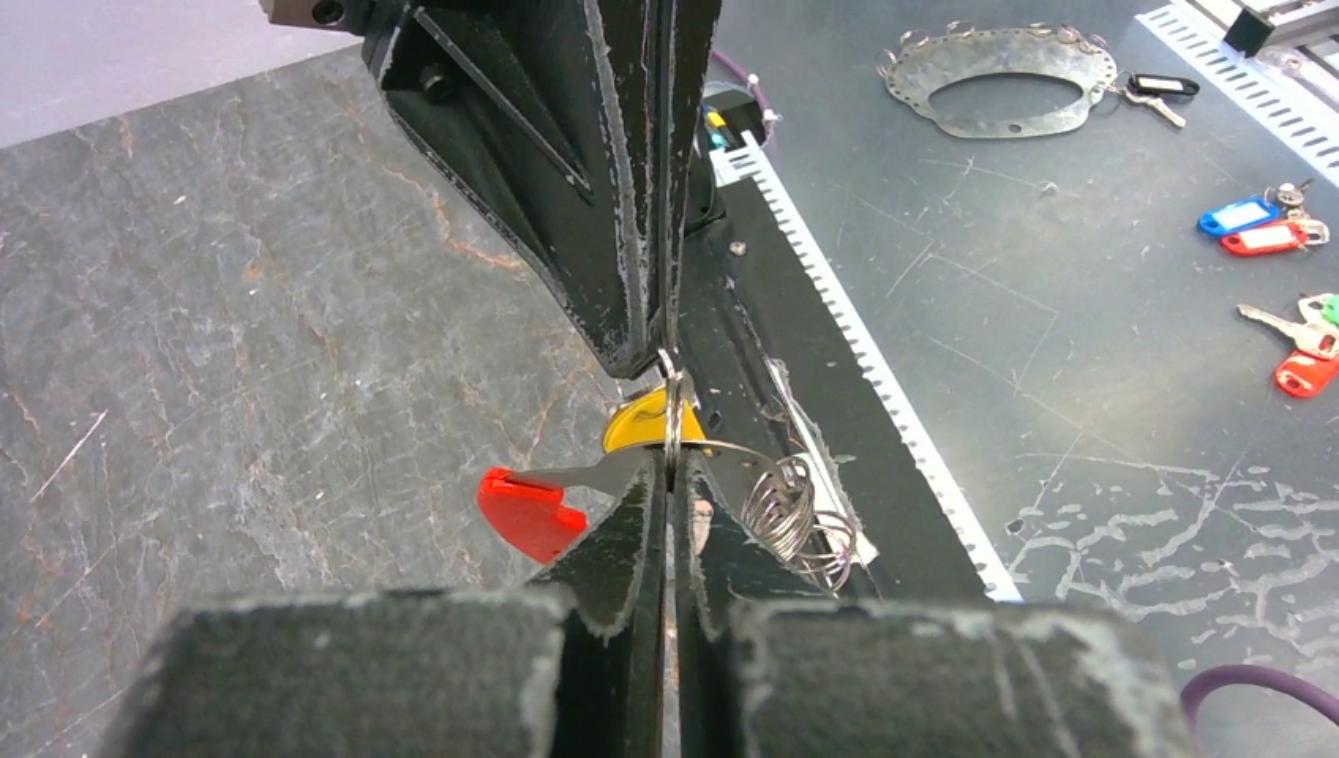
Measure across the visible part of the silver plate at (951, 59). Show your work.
Physical size ≈ 17.2 cm
Edge pixels: (889, 92), (1116, 75)
Apparent size = √((1116 - 889)² + (92 - 75)²) = 228 px
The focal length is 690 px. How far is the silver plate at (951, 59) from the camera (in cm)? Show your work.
Distance from the camera = focal length · physical size / apparent size = 690 · 17.2 / 228 = 52.1 cm
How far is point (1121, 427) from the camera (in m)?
0.386
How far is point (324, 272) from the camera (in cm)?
50.8
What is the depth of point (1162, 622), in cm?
33.4
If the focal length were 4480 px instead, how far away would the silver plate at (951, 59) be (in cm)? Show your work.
Distance from the camera = focal length · physical size / apparent size = 4480 · 17.2 / 228 = 338.0 cm
